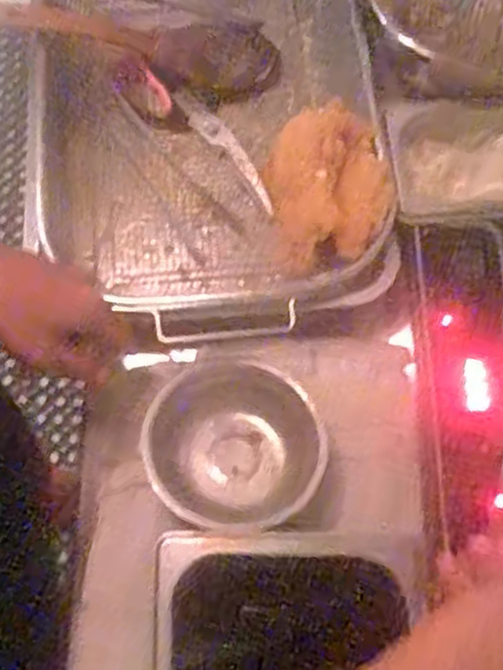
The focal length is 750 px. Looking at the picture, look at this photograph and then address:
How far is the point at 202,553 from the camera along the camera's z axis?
558 millimetres

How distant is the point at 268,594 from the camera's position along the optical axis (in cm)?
55.3

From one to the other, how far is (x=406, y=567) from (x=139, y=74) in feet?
1.569

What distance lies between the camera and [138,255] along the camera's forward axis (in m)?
0.637

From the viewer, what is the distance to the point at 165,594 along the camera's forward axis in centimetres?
55.6

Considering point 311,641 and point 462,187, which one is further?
point 462,187

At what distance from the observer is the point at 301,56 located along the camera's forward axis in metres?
0.686

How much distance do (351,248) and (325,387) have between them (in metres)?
0.120

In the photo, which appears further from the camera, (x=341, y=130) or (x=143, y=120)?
(x=143, y=120)

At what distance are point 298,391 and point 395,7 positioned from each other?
1.107ft

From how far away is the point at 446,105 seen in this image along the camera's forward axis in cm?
63.2

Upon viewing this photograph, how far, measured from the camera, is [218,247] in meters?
0.639

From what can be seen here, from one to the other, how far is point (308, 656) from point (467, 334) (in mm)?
257

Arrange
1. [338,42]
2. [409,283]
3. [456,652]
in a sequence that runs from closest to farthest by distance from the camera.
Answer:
[456,652]
[409,283]
[338,42]

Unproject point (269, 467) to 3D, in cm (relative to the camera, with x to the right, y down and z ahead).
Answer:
(1.4, 10.0, 58.3)

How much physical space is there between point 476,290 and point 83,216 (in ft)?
1.105

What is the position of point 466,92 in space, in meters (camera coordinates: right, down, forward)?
(0.181, -0.204, 0.631)

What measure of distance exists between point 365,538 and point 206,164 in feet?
1.107

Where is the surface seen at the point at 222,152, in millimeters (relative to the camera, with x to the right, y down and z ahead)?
(-26, -162, 653)

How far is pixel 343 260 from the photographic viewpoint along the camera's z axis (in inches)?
22.88

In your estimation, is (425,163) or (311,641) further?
(425,163)

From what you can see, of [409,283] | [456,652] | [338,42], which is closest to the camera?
[456,652]

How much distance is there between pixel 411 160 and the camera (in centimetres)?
62.7
